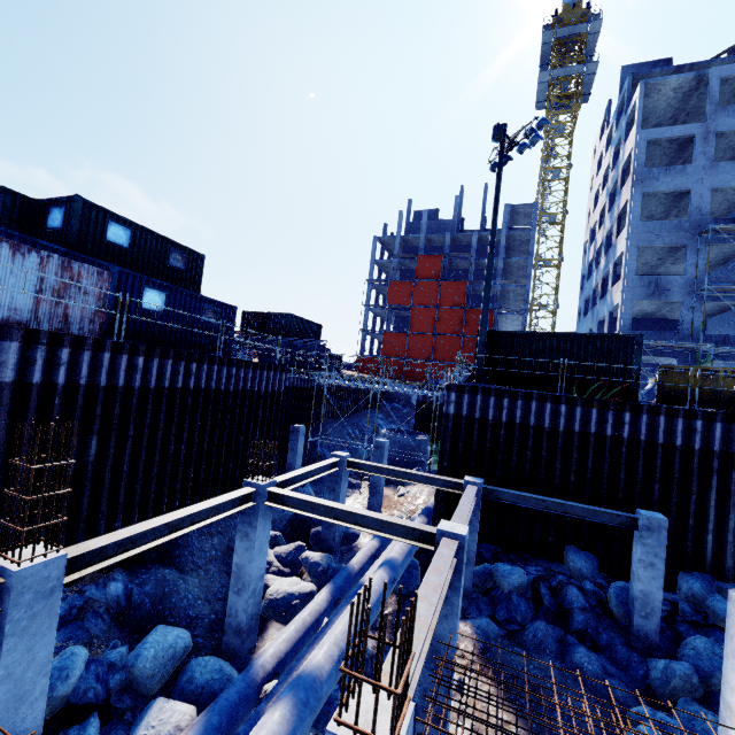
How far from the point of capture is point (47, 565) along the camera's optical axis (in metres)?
4.94

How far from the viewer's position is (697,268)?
2516 cm

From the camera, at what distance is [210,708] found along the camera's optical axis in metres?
6.81

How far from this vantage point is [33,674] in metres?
4.91

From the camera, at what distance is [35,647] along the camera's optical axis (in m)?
4.89

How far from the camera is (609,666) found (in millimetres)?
9852

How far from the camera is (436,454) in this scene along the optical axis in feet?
86.0

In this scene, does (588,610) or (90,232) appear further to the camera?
(90,232)

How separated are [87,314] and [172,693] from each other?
34.7ft

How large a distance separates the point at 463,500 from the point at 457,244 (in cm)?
5581

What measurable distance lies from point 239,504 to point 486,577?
28.7 feet

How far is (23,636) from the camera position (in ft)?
15.6

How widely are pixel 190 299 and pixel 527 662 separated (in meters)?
16.8

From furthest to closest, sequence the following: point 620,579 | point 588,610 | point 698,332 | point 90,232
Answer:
point 698,332, point 90,232, point 620,579, point 588,610

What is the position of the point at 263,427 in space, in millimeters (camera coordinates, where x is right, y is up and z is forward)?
(-4742, -2751, 16766)

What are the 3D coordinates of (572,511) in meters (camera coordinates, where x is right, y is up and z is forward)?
(6.34, -4.46, 11.36)

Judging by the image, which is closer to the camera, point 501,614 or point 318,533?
point 501,614

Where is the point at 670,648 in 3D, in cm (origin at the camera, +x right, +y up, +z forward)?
(839, -778, 1019)

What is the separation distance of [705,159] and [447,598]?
34.5m

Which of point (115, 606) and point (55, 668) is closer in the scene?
point (55, 668)

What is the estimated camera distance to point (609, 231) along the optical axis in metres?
33.3

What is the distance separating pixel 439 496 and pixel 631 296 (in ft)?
73.7

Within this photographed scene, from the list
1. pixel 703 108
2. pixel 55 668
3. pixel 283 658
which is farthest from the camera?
pixel 703 108
